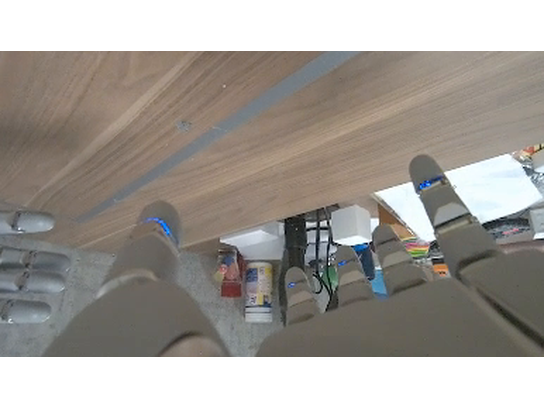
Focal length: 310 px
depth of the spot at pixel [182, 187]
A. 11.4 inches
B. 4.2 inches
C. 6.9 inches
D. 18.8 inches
D.
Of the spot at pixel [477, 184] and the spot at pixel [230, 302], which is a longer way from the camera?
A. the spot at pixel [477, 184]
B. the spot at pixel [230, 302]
B.
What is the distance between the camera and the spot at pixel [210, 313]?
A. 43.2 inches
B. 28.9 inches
A.
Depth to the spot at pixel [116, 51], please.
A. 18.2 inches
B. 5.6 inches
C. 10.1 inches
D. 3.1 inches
C.
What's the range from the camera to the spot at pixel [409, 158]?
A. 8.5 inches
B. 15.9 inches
B.
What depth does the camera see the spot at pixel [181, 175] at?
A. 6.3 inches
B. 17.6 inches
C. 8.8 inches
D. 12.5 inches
B.
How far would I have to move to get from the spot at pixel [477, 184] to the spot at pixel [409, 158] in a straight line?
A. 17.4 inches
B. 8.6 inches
B.
